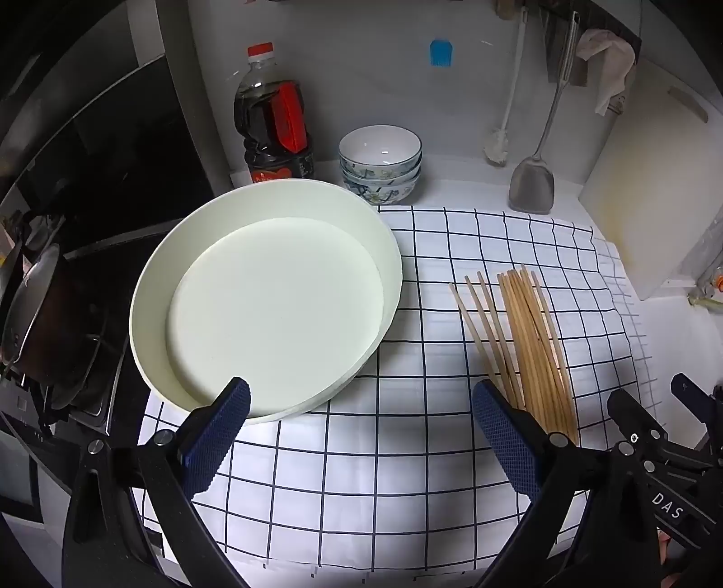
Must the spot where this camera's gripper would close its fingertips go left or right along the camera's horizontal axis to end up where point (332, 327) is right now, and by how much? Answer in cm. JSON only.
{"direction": "left", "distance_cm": 2.8}

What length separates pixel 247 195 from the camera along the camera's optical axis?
324 millimetres

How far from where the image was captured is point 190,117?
0.885ft

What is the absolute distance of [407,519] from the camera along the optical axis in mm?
190

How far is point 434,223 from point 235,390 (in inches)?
13.39

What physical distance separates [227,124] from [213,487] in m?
0.504

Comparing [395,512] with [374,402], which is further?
[374,402]

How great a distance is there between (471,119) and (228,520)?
0.619 m

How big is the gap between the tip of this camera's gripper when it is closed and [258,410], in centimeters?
14.9

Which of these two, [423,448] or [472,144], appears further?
[472,144]

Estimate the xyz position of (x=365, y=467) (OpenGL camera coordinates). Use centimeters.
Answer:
(0.4, -14.9, -22.1)

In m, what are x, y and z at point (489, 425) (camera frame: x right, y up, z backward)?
(0.048, -0.046, -0.089)

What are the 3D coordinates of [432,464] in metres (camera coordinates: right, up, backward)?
(0.065, -0.150, -0.220)

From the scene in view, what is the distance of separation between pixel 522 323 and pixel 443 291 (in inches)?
4.20

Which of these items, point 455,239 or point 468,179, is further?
point 468,179

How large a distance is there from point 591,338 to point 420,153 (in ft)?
1.143

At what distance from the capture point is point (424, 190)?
435 mm

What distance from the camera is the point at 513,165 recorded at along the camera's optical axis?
41.2 centimetres

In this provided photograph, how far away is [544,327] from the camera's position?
0.290 metres

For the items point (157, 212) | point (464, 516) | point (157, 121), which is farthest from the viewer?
point (157, 212)

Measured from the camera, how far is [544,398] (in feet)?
0.795

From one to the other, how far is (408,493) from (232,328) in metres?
0.241

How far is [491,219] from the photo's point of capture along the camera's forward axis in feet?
1.192

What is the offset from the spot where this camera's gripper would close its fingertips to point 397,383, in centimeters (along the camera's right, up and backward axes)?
(3.6, -4.5, -13.5)

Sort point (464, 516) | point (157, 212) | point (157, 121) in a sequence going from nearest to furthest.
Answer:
point (464, 516) < point (157, 121) < point (157, 212)

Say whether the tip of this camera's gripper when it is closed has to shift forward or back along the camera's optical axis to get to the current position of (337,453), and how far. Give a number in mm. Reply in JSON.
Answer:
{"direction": "forward", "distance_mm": 97}

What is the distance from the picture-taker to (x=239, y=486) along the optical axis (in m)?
0.204
